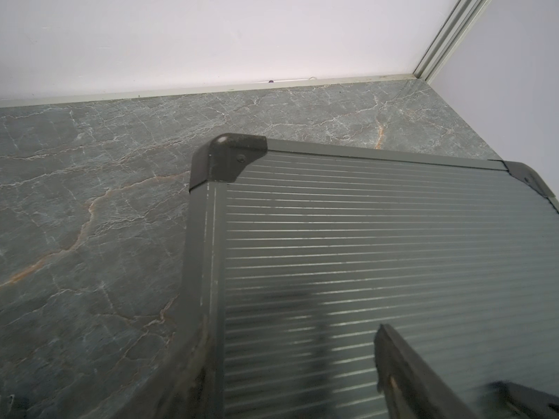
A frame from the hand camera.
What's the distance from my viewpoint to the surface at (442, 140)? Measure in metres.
0.413 metres
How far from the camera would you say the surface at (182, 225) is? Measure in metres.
0.233 metres
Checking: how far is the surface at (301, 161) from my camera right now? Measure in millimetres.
164 millimetres
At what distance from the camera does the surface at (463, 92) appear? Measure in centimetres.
47.4 centimetres
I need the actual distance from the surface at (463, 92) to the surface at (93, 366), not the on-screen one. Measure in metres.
0.684 metres
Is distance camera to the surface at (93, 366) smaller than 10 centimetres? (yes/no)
no
